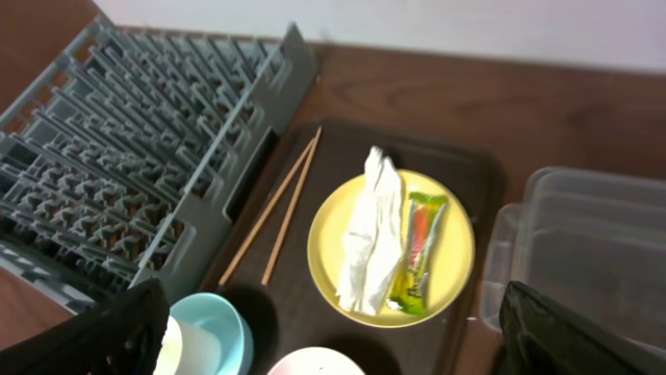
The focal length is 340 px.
[request] With 0.3m more along my pointing direction, would I still be short of the black tray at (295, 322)?
A: No
B: Yes
[reply] A
[request] What's the depth to the yellow plate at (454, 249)?
A: 0.086m
B: 0.041m
C: 0.178m
D: 0.369m
[reply] D
[request] How far are the pincers' tips from the light blue bowl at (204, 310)?
A: 0.658m
B: 0.346m
[reply] B
[request] Side offset from my fingertips to the black tray?
A: right: 0.042m
B: left: 0.042m
[reply] B
[request] what's the side-to-side gap from the fingers to the yellow plate
A: right: 0.134m
B: left: 0.134m
[reply] A
[request] In this camera frame, is the black tray above or below where the gripper is pointing, i.e. should it move up or down?
A: down
B: up
[reply] A
